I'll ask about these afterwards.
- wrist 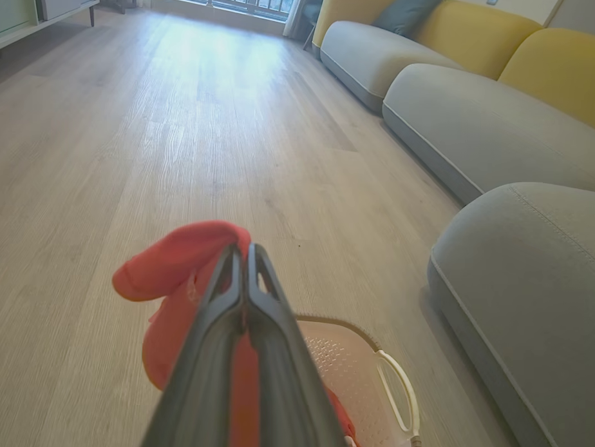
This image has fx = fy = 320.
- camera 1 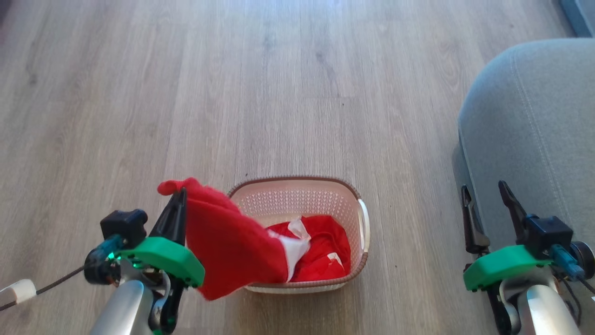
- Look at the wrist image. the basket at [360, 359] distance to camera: 0.52 m
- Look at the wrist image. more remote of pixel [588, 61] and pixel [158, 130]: pixel [588, 61]
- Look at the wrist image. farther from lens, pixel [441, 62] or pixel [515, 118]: pixel [441, 62]
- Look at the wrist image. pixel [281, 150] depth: 1.28 m
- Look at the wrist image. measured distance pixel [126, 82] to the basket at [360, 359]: 1.56 m
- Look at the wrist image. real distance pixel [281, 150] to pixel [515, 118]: 0.82 m
